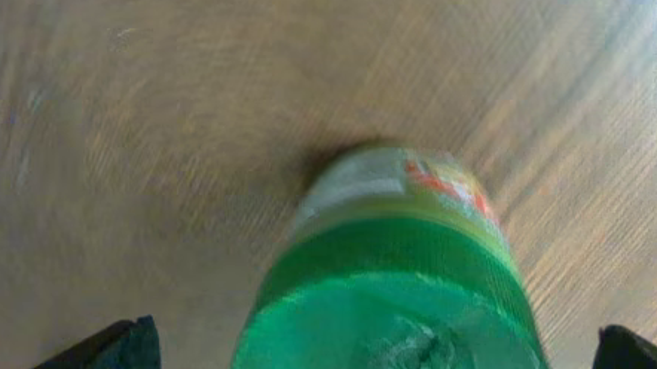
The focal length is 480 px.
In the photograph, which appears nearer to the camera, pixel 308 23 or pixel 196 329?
pixel 308 23

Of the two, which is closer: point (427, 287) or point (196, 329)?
point (427, 287)

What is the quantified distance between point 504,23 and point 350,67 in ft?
0.166

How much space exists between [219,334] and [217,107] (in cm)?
9.6

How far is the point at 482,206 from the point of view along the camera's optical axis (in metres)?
0.146

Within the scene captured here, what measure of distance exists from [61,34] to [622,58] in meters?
0.185

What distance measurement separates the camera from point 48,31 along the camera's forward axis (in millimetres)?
171

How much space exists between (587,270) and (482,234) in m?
0.082

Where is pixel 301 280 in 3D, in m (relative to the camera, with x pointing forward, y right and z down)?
(0.095, -0.005, 0.019)

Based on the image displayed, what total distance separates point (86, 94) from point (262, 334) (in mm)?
125

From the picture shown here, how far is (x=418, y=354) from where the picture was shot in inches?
3.62

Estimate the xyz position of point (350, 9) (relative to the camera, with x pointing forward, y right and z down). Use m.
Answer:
(0.151, 0.007, -0.055)

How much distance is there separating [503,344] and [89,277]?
0.176m

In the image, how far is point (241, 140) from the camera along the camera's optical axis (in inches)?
6.82

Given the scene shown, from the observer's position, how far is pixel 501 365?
0.293 feet

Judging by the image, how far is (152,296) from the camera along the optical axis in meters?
0.205

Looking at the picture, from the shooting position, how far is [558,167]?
158 mm

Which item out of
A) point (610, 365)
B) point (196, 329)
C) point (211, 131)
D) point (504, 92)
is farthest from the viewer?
point (196, 329)

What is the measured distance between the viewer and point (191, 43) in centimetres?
16.4

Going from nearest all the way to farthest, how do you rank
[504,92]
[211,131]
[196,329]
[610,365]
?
[610,365] < [504,92] < [211,131] < [196,329]

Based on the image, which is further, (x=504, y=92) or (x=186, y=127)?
(x=186, y=127)

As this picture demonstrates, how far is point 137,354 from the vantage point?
0.092 m

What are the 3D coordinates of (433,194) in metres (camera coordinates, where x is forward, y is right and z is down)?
(0.124, 0.027, 0.002)
